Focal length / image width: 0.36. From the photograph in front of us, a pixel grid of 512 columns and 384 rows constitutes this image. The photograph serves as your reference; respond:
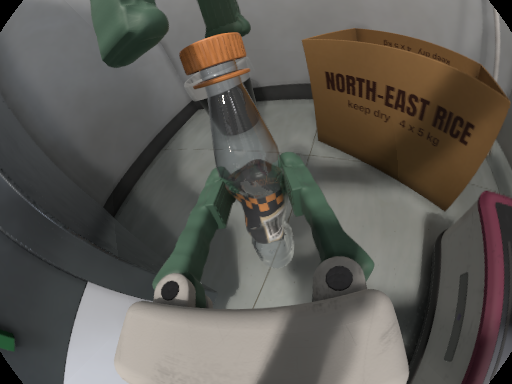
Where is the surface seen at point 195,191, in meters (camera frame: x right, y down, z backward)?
(-0.227, -0.002, -0.657)

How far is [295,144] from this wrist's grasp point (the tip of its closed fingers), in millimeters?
550

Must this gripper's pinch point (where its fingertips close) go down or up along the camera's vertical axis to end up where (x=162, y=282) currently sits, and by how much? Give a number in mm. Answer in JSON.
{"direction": "down", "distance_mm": 50}

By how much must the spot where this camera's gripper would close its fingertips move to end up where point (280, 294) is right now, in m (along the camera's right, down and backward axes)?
(0.056, 0.245, -0.232)

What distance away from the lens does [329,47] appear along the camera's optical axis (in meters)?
0.309

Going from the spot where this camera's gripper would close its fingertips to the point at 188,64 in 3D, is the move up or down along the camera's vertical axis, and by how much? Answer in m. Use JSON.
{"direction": "up", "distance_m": 0.045}

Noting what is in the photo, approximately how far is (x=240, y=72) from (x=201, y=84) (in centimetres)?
1.8

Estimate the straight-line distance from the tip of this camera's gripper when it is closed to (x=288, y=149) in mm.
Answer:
533

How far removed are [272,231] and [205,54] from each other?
110mm

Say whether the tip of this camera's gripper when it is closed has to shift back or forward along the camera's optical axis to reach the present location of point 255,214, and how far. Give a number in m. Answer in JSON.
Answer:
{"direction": "back", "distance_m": 0.024}

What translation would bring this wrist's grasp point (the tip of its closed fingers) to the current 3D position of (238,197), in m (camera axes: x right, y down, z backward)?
(-0.012, 0.015, 0.020)

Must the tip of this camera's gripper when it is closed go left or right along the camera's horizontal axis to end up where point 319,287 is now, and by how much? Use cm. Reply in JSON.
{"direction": "right", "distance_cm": 2.0}

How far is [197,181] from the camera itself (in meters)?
0.687

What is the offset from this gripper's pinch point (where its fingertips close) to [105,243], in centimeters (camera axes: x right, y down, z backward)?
(-16.2, 6.6, -0.7)

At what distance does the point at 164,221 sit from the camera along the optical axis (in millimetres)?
618

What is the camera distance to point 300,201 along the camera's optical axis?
0.101 meters

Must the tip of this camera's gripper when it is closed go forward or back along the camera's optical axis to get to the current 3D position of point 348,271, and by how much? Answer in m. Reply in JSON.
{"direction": "back", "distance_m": 0.085}

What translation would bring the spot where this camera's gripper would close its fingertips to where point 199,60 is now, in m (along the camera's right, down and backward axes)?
(-0.024, -0.043, 0.076)

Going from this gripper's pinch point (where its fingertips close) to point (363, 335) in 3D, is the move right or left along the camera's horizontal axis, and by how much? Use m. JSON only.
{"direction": "right", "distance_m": 0.023}
